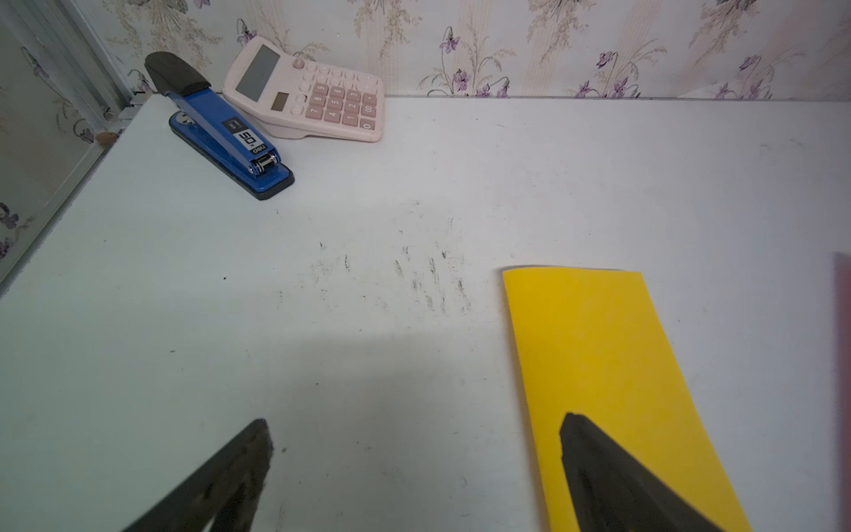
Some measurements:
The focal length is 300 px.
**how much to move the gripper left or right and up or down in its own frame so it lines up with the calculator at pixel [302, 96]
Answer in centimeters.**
12 cm left, 9 cm up.

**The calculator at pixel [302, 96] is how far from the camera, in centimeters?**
30 cm.

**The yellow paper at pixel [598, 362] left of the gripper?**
Nope.

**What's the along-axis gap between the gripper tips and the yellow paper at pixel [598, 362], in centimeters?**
8 cm.

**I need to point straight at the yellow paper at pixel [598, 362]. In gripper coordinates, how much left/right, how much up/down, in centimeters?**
11 cm right, 5 cm down.

